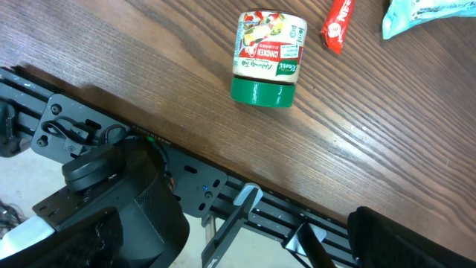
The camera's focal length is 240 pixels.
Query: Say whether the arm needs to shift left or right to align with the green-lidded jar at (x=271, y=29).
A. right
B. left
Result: A
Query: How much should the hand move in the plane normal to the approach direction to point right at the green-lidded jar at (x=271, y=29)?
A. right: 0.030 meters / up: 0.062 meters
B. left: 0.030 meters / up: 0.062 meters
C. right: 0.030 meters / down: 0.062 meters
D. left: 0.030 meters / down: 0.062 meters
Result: A
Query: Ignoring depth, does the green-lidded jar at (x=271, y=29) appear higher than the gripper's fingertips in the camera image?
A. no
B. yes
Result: B
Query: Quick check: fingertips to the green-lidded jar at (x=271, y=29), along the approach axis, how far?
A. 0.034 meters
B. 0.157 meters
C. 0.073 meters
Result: B
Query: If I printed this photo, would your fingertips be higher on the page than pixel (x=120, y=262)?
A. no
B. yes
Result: B
